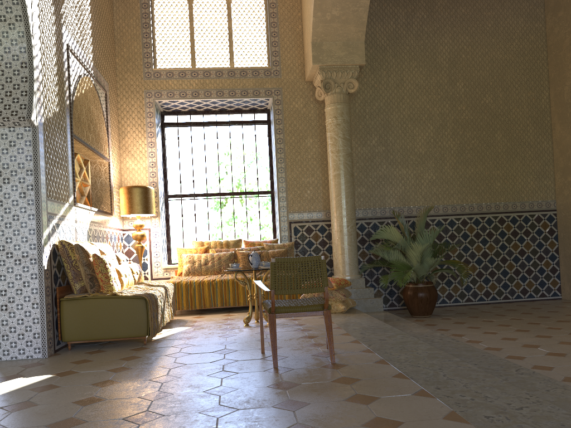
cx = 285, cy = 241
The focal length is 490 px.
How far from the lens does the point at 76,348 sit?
283 inches

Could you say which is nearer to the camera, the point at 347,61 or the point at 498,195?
the point at 347,61

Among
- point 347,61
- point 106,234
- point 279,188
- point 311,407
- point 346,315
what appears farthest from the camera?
point 279,188

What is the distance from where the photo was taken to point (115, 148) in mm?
11215

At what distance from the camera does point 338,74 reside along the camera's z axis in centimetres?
1112

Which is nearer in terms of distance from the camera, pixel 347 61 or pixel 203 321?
pixel 203 321

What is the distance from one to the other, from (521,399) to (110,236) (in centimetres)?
860

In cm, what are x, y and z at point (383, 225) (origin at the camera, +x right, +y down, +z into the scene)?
(243, -40, 1221)

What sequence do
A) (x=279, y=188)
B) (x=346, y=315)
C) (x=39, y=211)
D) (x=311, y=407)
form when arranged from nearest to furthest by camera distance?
(x=311, y=407), (x=39, y=211), (x=346, y=315), (x=279, y=188)

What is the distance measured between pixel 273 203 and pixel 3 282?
7387mm

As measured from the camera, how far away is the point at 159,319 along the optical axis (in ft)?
25.6

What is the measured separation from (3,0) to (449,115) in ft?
32.3

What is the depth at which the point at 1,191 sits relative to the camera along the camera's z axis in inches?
258

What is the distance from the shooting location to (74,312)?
6.99 metres

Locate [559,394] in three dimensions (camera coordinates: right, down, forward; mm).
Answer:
(2547, 1425, 4588)

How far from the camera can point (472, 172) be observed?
12457 mm

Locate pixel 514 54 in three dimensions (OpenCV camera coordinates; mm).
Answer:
(5859, -4781, 12637)

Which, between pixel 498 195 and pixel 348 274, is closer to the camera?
pixel 348 274

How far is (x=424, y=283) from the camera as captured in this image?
10.7 metres

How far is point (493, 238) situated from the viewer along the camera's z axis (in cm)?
1249

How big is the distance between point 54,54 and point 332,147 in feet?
19.6

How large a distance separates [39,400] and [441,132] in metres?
10.8

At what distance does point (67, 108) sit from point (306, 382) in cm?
605
